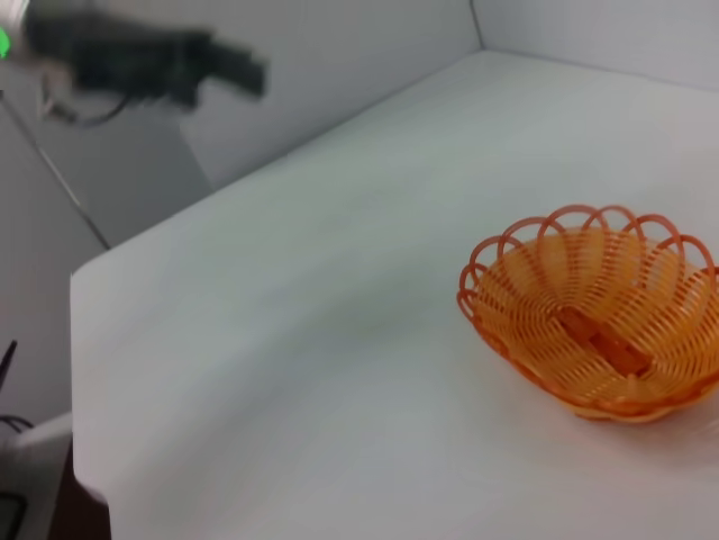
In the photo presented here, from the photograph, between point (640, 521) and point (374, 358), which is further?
point (374, 358)

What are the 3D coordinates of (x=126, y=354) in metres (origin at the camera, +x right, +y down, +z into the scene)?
(-0.210, 0.073, 0.597)

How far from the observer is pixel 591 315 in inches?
15.98

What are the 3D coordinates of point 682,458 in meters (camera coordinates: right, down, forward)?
(0.143, 0.085, 0.312)

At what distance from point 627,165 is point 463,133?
0.683 ft

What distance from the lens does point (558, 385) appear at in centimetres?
37.3

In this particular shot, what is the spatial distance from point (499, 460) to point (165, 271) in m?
0.462

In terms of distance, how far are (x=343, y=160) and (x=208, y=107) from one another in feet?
0.583

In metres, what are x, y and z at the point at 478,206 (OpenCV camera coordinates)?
(0.093, -0.054, 0.567)

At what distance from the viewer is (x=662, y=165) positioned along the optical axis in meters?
0.510

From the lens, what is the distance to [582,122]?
616 millimetres

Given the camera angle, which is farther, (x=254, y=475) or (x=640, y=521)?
(x=254, y=475)

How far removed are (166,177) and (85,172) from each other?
0.145 meters

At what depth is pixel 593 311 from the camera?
1.336ft

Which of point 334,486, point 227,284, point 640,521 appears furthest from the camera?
point 227,284

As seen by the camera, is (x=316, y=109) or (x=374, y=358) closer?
(x=374, y=358)

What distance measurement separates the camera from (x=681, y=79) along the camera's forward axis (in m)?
0.596

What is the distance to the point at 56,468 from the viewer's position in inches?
34.06

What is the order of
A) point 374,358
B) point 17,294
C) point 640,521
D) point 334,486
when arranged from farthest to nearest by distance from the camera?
point 17,294
point 374,358
point 334,486
point 640,521

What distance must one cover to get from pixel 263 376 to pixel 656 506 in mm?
278

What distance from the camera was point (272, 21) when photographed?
79.0 centimetres

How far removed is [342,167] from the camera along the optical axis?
75.3 cm

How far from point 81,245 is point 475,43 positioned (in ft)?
2.056
